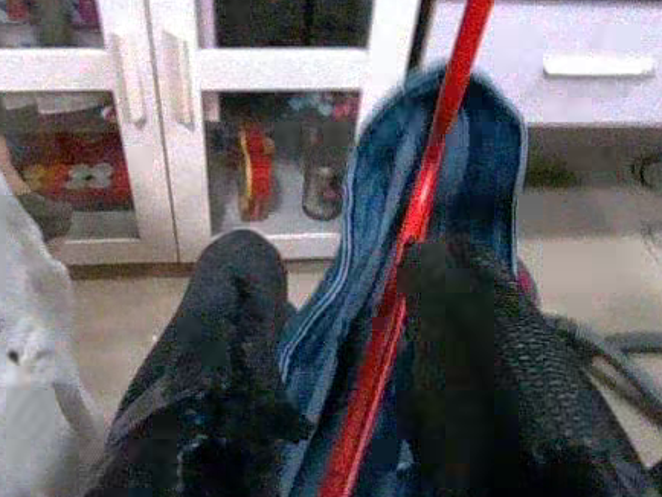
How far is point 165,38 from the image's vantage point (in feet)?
2.659

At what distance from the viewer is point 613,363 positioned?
109.6 centimetres

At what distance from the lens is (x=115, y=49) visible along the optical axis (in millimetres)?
813

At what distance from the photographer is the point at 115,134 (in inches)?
37.60

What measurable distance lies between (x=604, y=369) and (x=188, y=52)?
89.8cm

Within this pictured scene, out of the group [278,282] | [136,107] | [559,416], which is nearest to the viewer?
[559,416]

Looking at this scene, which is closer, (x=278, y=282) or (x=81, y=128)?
(x=278, y=282)

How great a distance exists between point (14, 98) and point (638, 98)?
940 mm

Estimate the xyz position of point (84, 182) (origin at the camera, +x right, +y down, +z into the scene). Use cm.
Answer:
(-42.4, -11.5, 103.6)

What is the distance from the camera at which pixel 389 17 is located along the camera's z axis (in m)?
0.816

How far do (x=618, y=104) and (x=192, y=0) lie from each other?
65.4cm

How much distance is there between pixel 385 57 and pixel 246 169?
1.073 ft

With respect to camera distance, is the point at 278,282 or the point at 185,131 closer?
the point at 278,282

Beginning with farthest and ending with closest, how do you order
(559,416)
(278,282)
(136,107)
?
(136,107) → (278,282) → (559,416)

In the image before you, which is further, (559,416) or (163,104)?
(163,104)

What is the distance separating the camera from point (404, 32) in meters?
0.833

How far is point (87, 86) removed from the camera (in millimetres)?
855

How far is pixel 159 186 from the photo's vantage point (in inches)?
38.84

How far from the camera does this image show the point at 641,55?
2.931ft

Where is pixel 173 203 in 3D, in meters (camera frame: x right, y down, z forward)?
(-0.265, -0.077, 1.020)

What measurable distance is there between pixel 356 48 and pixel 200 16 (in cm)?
21.9

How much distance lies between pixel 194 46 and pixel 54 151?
0.338 meters

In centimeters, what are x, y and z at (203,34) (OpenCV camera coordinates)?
(-17.5, -29.5, 82.3)
